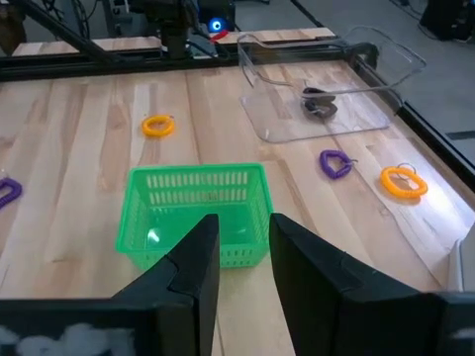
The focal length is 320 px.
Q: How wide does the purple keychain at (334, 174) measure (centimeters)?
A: about 4.7 cm
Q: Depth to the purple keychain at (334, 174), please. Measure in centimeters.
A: about 43.8 cm
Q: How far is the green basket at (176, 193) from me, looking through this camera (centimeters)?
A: about 38.7 cm
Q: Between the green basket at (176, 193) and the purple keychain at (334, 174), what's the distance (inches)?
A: about 8.5 in
